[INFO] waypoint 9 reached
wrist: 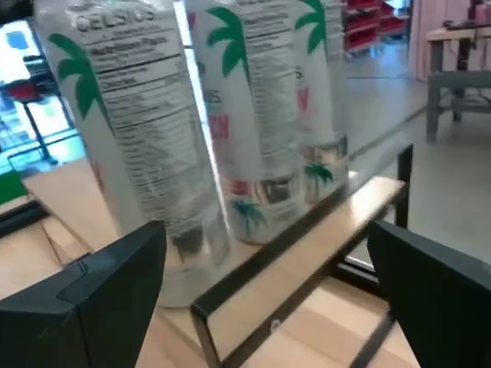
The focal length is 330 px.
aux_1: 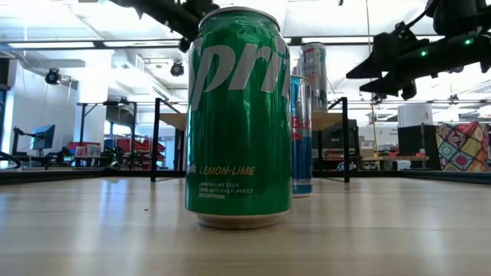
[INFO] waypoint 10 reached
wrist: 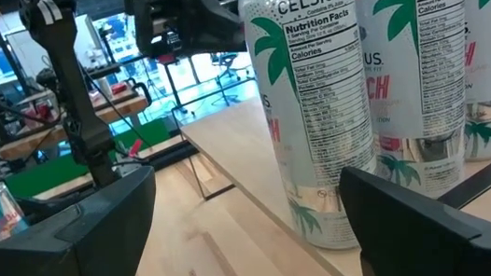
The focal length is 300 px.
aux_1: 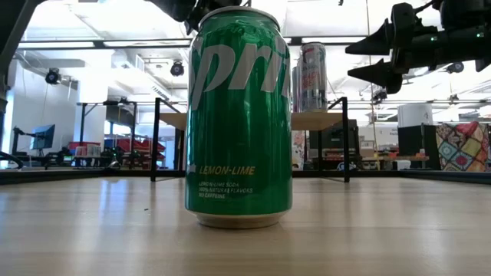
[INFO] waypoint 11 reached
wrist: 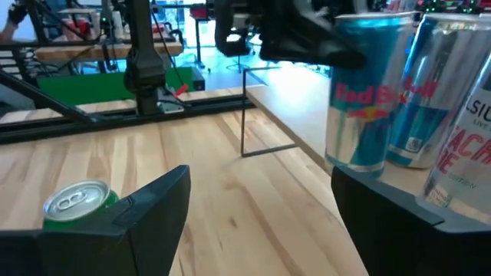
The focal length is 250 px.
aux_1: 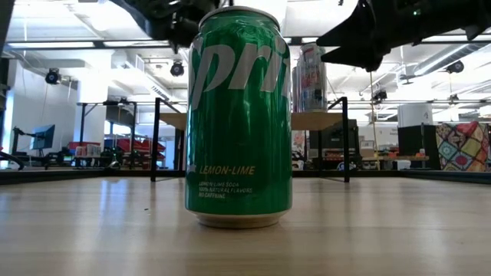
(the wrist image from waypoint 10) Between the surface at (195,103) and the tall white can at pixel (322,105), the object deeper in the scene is the surface at (195,103).
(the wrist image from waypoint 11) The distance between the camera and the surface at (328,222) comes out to 0.371 meters.
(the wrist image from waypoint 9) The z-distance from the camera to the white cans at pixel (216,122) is 0.187 meters.
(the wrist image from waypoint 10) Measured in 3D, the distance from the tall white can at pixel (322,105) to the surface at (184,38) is 0.157 meters.
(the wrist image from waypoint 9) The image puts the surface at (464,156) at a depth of 2.319 meters.
